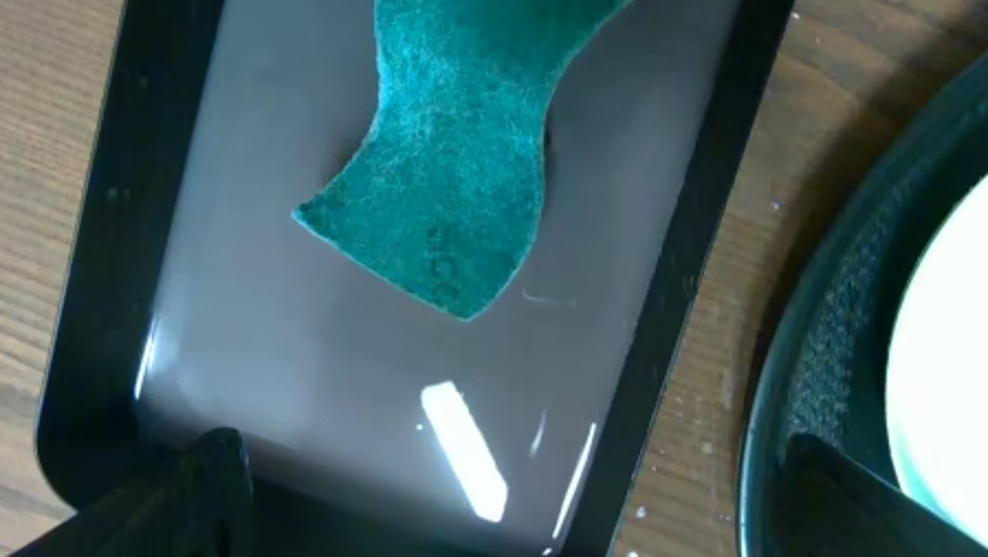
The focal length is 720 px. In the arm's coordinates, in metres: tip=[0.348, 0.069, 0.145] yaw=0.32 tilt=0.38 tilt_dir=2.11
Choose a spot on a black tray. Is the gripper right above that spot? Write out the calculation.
Black tray: at (326, 549)
Spot straight below the gripper: (547, 278)
Gap right in the image ≈ -0.074 m
Gap up in the image ≈ -0.093 m
Image right, in the arm's axes = (cos(yaw), sin(yaw)) = (cos(0.32), sin(0.32)) = (0.949, 0.315)
Image up, in the arm's axes = (-sin(yaw), cos(yaw)) = (-0.315, 0.949)
Move = gap right × image right + gap up × image up = -0.074 × (0.949, 0.315) + (-0.093) × (-0.315, 0.949) = (-0.041, -0.112) m
Goal = tip + move = (0.348, 0.069) + (-0.041, -0.112) = (0.307, -0.043) m
Length of the move = √((-0.041)² + (-0.112)²) = 0.119 m
Lined up (within 0.02 m)? 0.119 ≥ 0.02, so no
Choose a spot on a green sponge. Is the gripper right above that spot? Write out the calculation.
Green sponge: at (494, 5)
Spot straight below the gripper: (547, 278)
Gap right in the image ≈ -0.016 m
Gap up in the image ≈ 0.086 m
Image right, in the arm's axes = (cos(yaw), sin(yaw)) = (cos(0.32), sin(0.32)) = (0.949, 0.315)
Image up, in the arm's axes = (-sin(yaw), cos(yaw)) = (-0.315, 0.949)
Move = gap right × image right + gap up × image up = -0.016 × (0.949, 0.315) + 0.086 × (-0.315, 0.949) = (-0.042, 0.077) m
Goal = tip + move = (0.348, 0.069) + (-0.042, 0.077) = (0.306, 0.146) m
Length of the move = √((-0.042)² + 0.077²) = 0.088 m
Lined up (within 0.02 m)? 0.088 ≥ 0.02, so no
